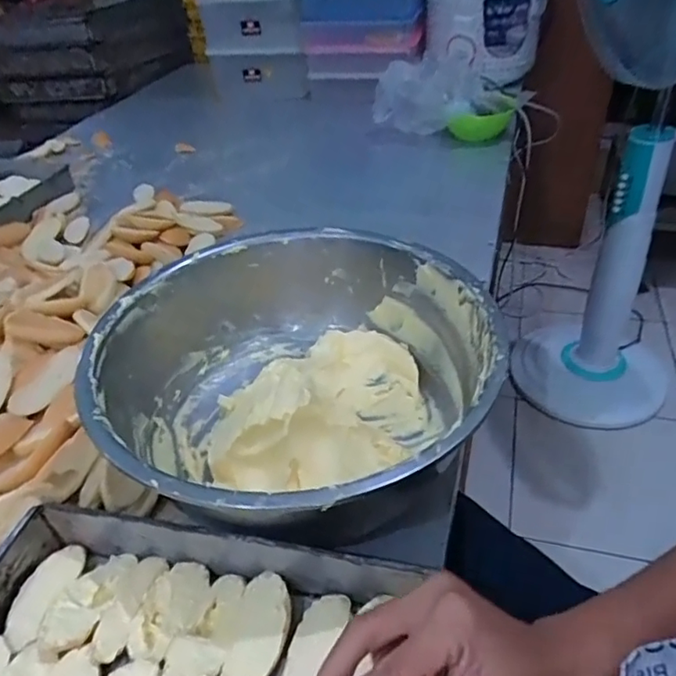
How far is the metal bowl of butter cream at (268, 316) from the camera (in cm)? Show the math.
Edges: (74, 378), (506, 378)
True size ≈ 43.4 cm
Size in the image = 506 − 74 = 432 px
Focal length ≈ 580 px
Depth = focal length × true size / size in the image = 580 × 43.4 / 432 = 58.3 cm
